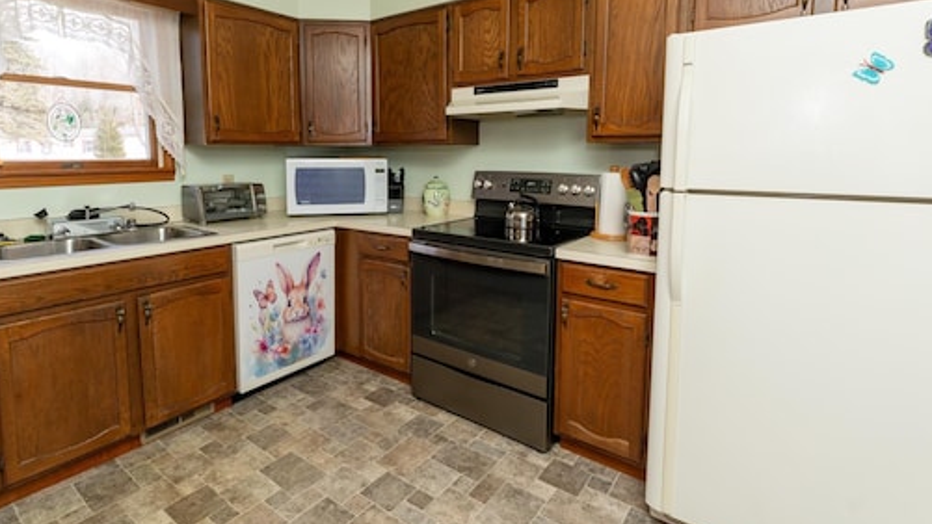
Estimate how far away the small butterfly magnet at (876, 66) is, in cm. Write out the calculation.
Opposite edges: (885, 54), (859, 81)
Real size ≈ 9.4 cm
Apparent size = sqrt((885 - 859)^2 + (81 - 54)^2) = 37 px
Focal length ≈ 470 px
Depth = focal length * real size / apparent size = 470 * 9.4 / 37 = 119.4 cm
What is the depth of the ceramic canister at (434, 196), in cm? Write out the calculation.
Opposite edges: (435, 175), (435, 217)
Real size ≈ 25.9 cm
Apparent size = 217 - 175 = 42 px
Depth = focal length * real size / apparent size = 470 * 25.9 / 42 = 289.8 cm
